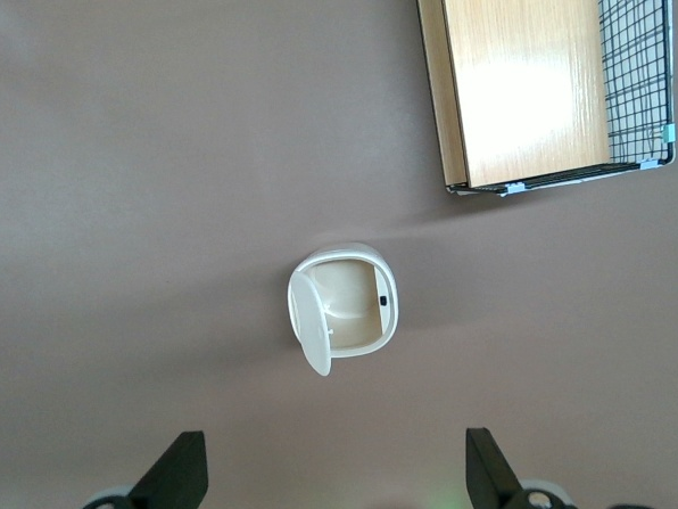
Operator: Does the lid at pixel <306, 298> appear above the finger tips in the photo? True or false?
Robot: True.
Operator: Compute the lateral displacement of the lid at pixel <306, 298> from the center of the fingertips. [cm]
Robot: 6.7 centimeters left.
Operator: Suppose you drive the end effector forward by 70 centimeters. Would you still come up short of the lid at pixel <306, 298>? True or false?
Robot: False.
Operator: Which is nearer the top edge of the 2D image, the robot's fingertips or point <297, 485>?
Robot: The robot's fingertips.
